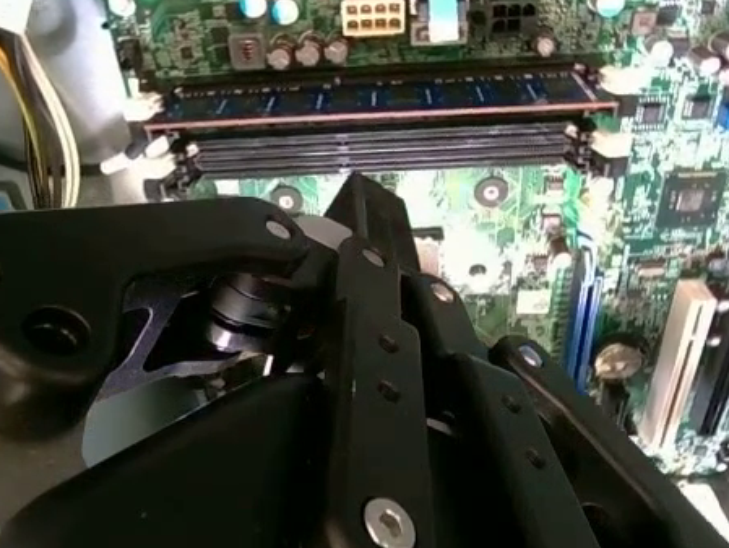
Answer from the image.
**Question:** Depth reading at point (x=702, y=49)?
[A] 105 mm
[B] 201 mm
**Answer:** [B] 201 mm

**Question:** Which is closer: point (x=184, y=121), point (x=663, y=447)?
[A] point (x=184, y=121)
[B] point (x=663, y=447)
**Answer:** [A] point (x=184, y=121)

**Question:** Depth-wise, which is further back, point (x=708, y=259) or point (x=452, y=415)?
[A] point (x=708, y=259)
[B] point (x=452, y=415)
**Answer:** [A] point (x=708, y=259)

